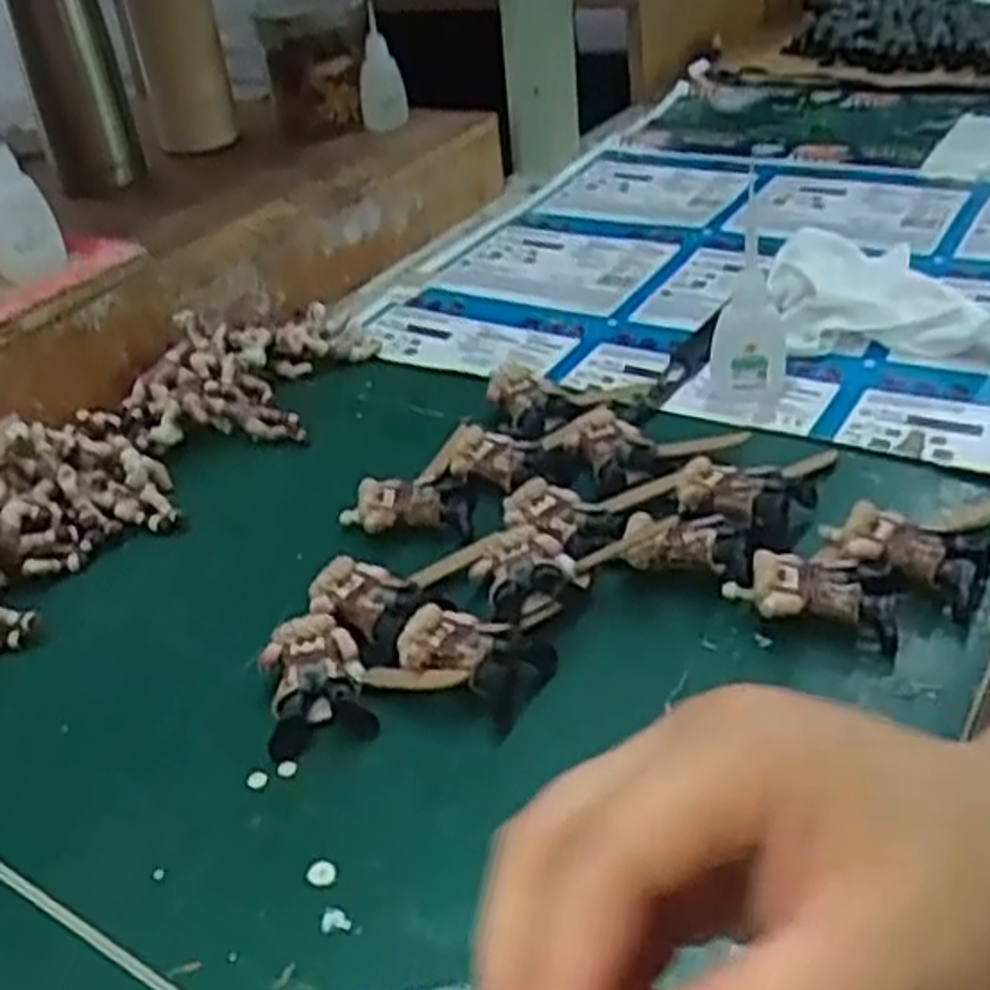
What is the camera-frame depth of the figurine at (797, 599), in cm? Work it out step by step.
Edges: (722, 586), (898, 639)
True span across the view ≈ 6.9 cm
Span in pixels = √((898 - 722)² + (639 - 586)²) = 184 px
Focal length ≈ 1080 px
Depth = focal length × true span / span in pixels = 1080 × 6.9 / 184 = 40.5 cm
